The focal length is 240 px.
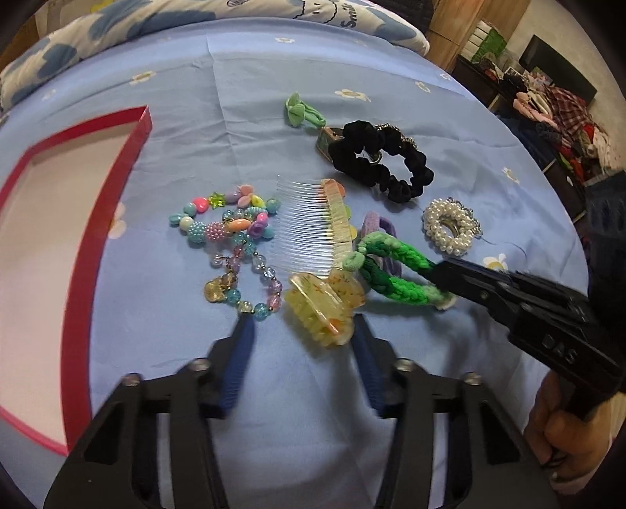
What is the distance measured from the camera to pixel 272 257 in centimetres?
14.8

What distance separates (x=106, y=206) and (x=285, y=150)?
0.510ft

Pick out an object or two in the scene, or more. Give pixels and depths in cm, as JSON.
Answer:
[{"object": "red tray", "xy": [117, 176], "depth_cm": 13.7}]

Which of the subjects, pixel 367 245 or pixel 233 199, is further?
pixel 233 199

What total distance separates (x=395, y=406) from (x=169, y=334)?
0.115 m

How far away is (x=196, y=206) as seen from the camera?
153 mm

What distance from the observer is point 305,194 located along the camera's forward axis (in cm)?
17.9

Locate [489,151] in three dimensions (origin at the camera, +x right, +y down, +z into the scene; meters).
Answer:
(0.366, -0.208, 0.330)

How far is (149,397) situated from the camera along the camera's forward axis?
0.202ft

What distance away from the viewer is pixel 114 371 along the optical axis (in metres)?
0.094

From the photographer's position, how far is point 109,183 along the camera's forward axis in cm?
12.4

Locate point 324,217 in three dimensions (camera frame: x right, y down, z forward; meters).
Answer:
(0.016, -0.029, 0.168)

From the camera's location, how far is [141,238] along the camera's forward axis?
5.37 inches

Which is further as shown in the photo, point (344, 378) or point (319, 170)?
point (319, 170)

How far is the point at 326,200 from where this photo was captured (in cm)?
17.1

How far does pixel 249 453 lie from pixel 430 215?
0.211m

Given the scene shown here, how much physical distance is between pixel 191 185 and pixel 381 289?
152 millimetres

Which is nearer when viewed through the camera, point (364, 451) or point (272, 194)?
point (364, 451)
